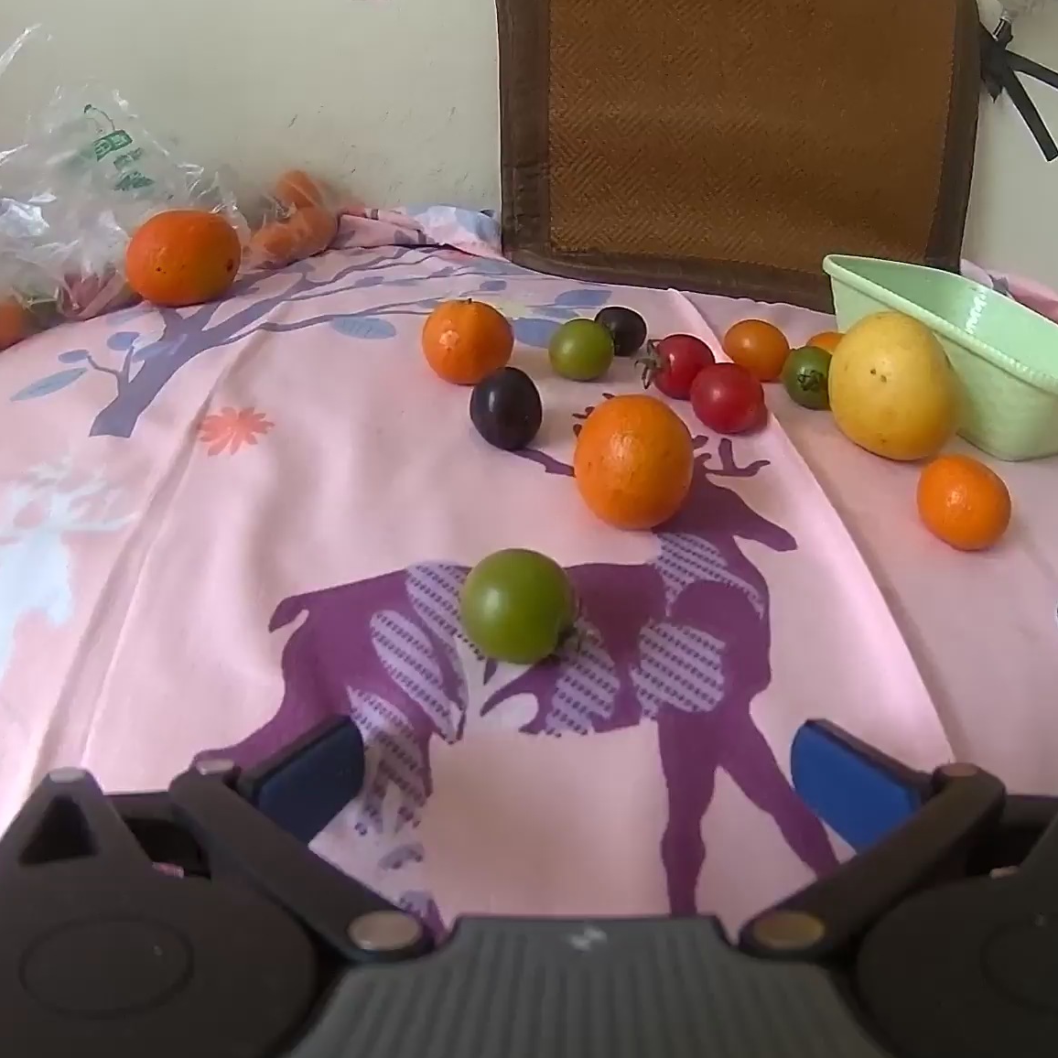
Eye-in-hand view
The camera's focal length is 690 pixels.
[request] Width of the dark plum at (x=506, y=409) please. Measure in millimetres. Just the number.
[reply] 29
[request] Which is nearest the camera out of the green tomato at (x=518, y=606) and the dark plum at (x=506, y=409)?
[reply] green tomato
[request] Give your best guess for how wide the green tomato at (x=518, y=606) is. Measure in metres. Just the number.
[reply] 0.029
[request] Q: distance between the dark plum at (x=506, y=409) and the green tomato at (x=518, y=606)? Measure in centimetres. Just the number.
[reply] 10.0
